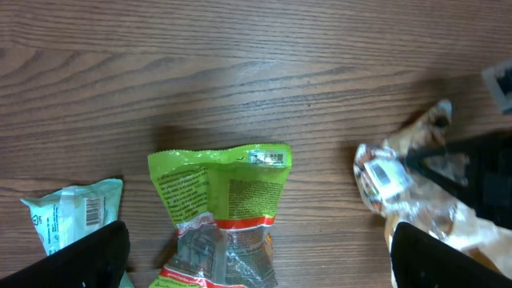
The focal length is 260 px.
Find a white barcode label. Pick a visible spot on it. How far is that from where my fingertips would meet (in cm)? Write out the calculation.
Where the fingertips would meet: at (254, 236), depth ~ 9.5 cm
White barcode label: at (390, 177), depth ~ 28.4 cm
Ahead = object depth - fingertip depth = 28.4 - 9.5 = 18.9 cm
Right of the fingertips ~ 14.7 cm
Down from the fingertips ~ 0.2 cm
Distance = sqrt(ahead**2 + right**2 + down**2) = sqrt(18.9**2 + 14.7**2 + 0.2**2) = 23.9 cm
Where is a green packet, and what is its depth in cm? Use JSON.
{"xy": [219, 186], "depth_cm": 24.9}
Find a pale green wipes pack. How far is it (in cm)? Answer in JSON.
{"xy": [75, 210], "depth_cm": 23.6}
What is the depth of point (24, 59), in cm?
23.6
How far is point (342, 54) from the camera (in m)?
0.28
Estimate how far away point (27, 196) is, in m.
0.26
